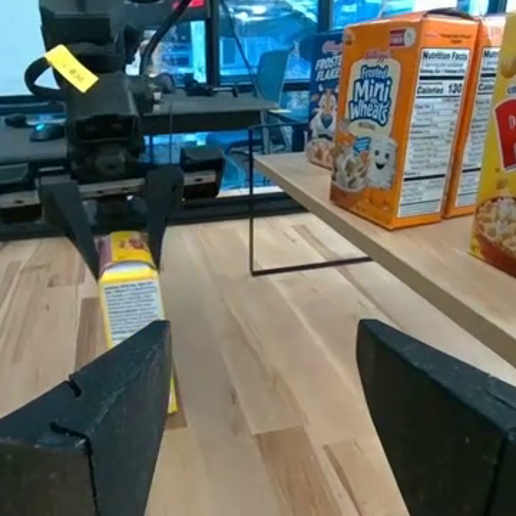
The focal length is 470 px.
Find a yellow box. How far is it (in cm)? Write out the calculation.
Position in the image: (129, 281)
Opposite edges: (100, 292), (158, 282)
Apparent size = √((158 - 100)² + (292 - 282)²) = 59 px
Actual size ≈ 3.8 cm
Distance from the camera = focal length · actual size / apparent size = 470 · 3.8 / 59 = 30.3 cm
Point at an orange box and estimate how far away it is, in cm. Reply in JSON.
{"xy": [483, 69], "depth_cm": 26.9}
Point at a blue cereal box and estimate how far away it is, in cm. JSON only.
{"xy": [324, 42], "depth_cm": 42.6}
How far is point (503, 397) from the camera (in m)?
0.067
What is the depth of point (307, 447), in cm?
32.4
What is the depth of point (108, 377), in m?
0.075
